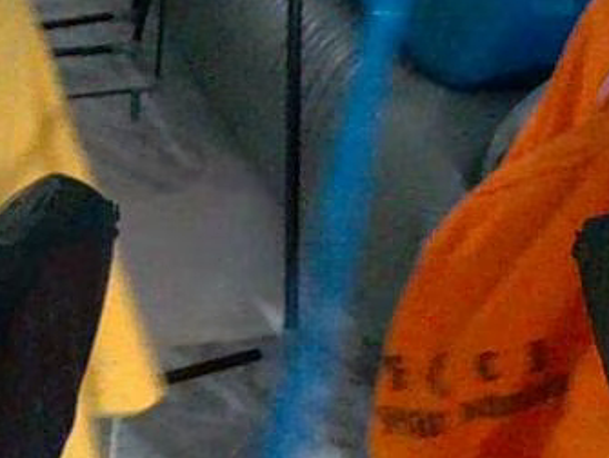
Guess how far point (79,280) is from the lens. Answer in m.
0.088 m.
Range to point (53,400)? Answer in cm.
8.4 cm.
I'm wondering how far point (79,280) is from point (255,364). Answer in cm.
94.7 cm.
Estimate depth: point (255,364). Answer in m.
1.017 m.
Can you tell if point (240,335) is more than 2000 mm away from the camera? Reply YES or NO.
NO.
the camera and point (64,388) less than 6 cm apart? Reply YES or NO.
NO.
